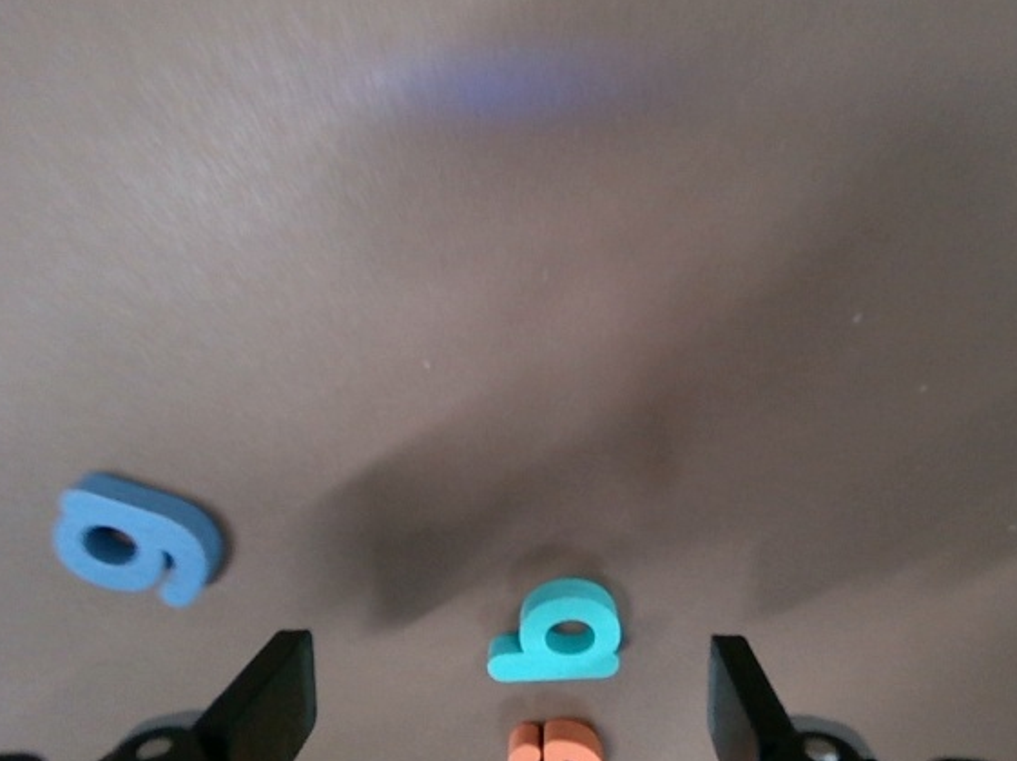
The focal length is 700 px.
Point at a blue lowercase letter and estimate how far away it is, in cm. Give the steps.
Pixel: (138, 542)
Edges: (122, 592), (154, 488)
Size in pixels = sqrt((154 - 122)^2 + (592 - 488)^2) = 109 px
True size ≈ 2.5 cm
Distance from the camera = focal length * true size / size in pixels = 700 * 2.5 / 109 = 16.1 cm
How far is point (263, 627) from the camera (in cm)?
17.2
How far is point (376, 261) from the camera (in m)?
0.141
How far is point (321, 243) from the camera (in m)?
0.139
